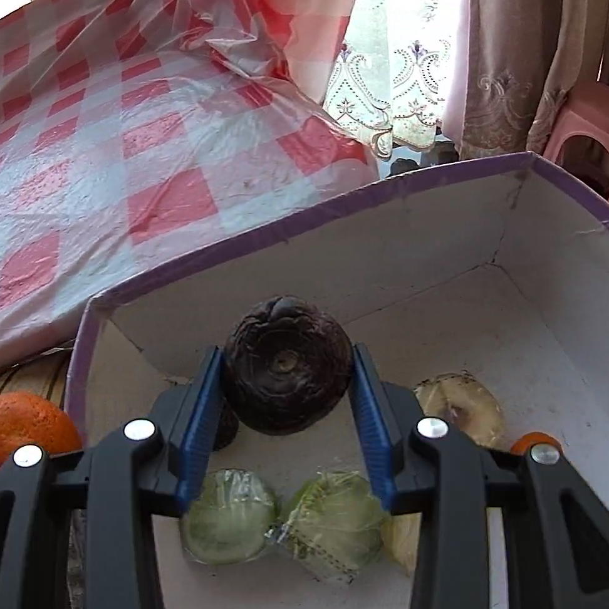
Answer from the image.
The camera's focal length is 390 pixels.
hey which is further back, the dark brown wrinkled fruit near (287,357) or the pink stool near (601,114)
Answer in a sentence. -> As for the dark brown wrinkled fruit near (287,357) and the pink stool near (601,114), the farther away is the pink stool.
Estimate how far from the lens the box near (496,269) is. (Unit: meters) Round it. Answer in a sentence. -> From the lens, the box near (496,269) is about 0.29 m away.
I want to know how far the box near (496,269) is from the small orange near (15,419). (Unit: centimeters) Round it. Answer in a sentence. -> In the real scene, the box near (496,269) and the small orange near (15,419) are separated by 34 cm, point to point.
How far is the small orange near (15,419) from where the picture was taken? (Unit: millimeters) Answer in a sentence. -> The z-distance from the camera to the small orange near (15,419) is 100 mm.
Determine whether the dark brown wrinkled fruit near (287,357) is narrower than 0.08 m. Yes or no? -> Yes
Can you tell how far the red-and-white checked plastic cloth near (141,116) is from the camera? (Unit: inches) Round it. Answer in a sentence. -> The range from the camera to the red-and-white checked plastic cloth near (141,116) is 13 in.
